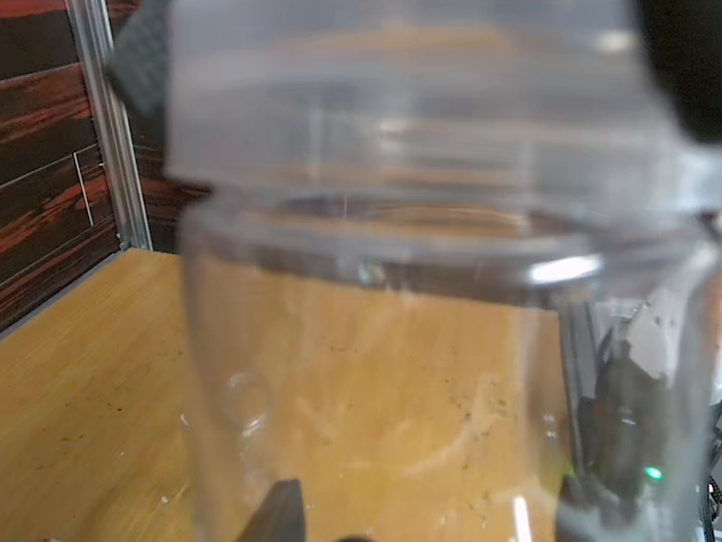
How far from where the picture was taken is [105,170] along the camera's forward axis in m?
0.789

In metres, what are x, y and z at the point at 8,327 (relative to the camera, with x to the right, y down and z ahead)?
(-0.446, 0.063, 0.686)

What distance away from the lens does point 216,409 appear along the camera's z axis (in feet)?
0.211

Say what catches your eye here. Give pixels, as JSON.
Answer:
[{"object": "jar", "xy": [444, 363]}, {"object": "lid", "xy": [402, 58]}]

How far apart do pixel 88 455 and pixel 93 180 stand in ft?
1.365

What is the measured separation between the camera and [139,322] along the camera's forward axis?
0.675m

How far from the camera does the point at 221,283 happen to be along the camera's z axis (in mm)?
59

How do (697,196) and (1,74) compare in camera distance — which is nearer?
(697,196)

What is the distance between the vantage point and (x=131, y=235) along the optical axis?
2.750 feet

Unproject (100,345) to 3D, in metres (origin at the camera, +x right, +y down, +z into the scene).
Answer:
(-0.312, 0.081, 0.640)

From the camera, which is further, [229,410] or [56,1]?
[56,1]

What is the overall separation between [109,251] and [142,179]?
121 millimetres

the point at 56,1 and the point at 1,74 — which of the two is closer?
the point at 1,74

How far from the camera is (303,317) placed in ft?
0.179

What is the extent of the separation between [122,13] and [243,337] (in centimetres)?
78.2

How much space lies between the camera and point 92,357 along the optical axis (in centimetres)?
62.2

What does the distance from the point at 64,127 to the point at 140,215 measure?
0.166 meters

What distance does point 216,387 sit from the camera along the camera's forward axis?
0.209ft
